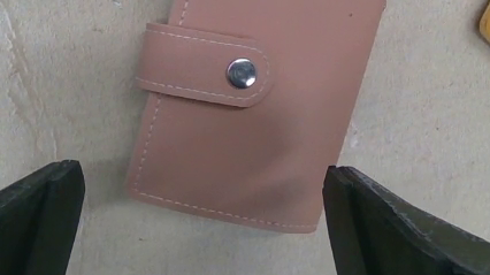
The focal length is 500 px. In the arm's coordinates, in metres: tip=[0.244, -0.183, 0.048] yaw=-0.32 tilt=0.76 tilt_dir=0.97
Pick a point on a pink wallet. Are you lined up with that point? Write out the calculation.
Pink wallet: at (255, 55)
Where the gripper would land if lowered vertically: (190, 158)
Offset right in the image ≈ 0.020 m
Offset up in the image ≈ 0.035 m
Image right, in the arm's axes = (cos(yaw), sin(yaw)) = (cos(-0.32), sin(-0.32)) = (0.949, -0.315)
Image up, in the arm's axes = (-sin(yaw), cos(yaw)) = (0.315, 0.949)
Move = offset right * image right + offset up * image up = 0.020 * (0.949, -0.315) + 0.035 * (0.315, 0.949) = (0.030, 0.027) m
Goal = tip + move = (0.244, -0.183) + (0.030, 0.027) = (0.274, -0.156) m
Length of the move = sqrt(0.030^2 + 0.027^2) = 0.040 m
Lined up (within 0.02 m)? 0.040 >= 0.02, so no
